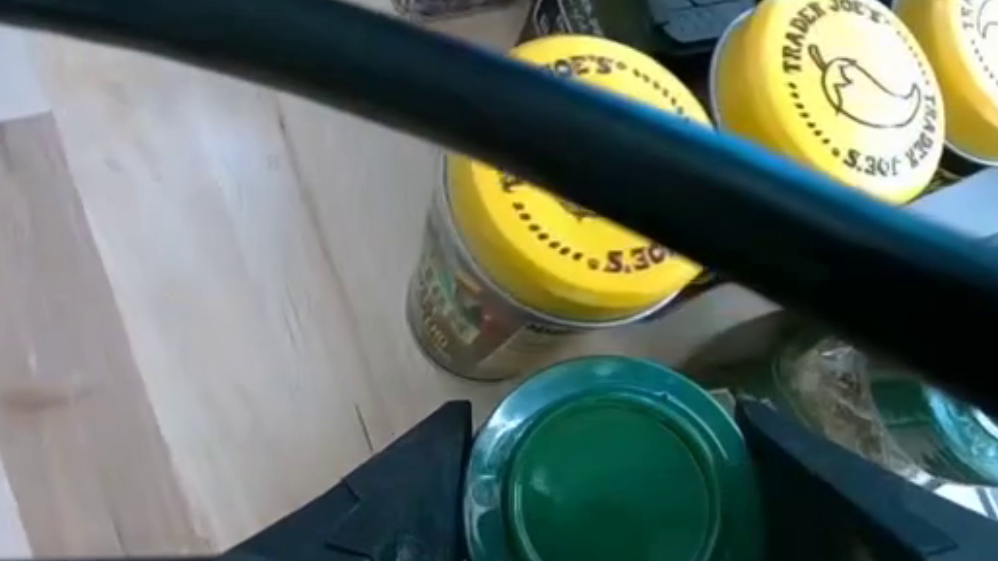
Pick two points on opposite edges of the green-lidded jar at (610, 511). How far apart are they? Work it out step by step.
True size ≈ 4.1 cm
Edges: (465, 511), (760, 511)
Size in the image = 760 − 465 = 295 px
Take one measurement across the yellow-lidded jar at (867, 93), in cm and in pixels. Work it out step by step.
True size ≈ 4.9 cm
Edges: (726, 31), (944, 128)
Size in the image = √((944 − 726)² + (128 − 31)²) = 239 px
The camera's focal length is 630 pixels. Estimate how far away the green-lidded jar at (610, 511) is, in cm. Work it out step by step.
Depth = focal length × true size ÷ size in the image = 630 × 4.1 ÷ 295 = 8.8 cm
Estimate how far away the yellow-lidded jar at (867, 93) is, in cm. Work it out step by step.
Depth = focal length × true size ÷ size in the image = 630 × 4.9 ÷ 239 = 12.9 cm
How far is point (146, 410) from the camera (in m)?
0.212
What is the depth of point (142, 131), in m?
0.229
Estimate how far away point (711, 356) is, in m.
0.220
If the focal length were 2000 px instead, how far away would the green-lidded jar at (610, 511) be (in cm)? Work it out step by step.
Depth = focal length × true size ÷ size in the image = 2000 × 4.1 ÷ 295 = 27.8 cm
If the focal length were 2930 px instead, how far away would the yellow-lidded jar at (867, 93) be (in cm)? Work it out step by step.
Depth = focal length × true size ÷ size in the image = 2930 × 4.9 ÷ 239 = 60.1 cm
